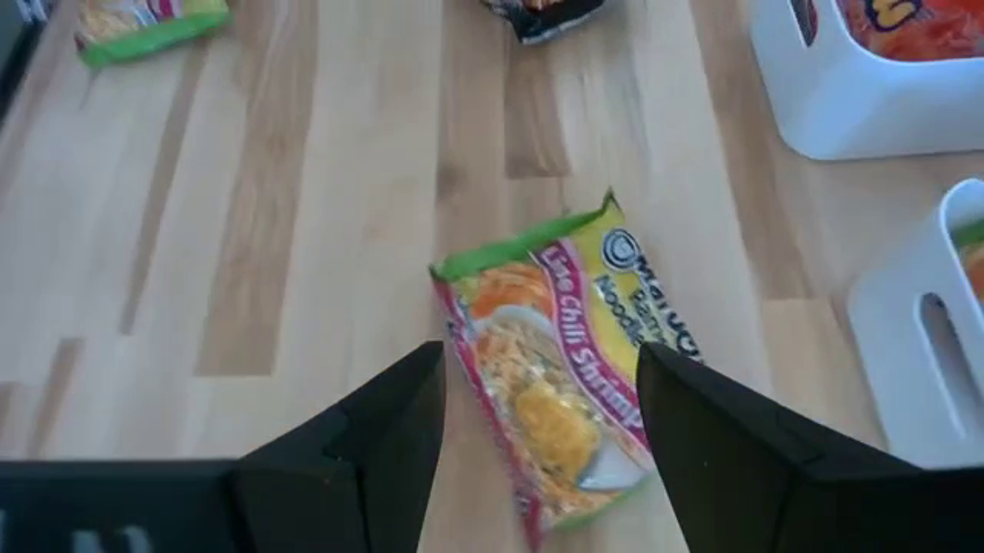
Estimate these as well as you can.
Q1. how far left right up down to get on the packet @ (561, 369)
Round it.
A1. 2 cm right, 6 cm down

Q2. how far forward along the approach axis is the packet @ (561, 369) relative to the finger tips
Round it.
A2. about 10 cm

